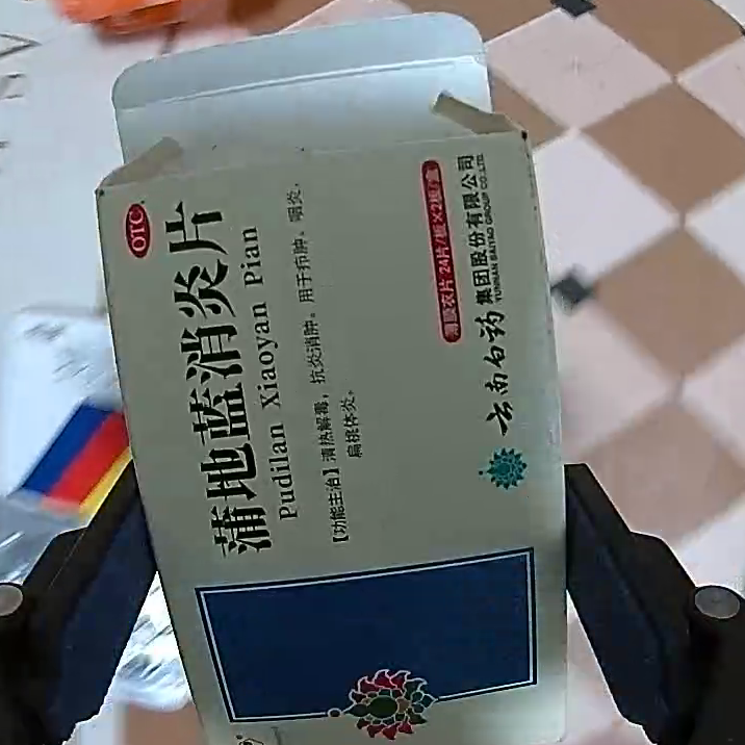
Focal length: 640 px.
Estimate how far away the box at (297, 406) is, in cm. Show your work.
Real size: about 6.9 cm
Opposite edges: (129, 426), (558, 376)
Size in pixels = sqrt((558 - 129)^2 + (426 - 376)^2) = 432 px
Distance = focal length * real size / size in pixels = 640 * 6.9 / 432 = 10.2 cm
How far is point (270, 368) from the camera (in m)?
0.098
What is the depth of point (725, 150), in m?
0.224
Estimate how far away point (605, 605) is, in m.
0.084
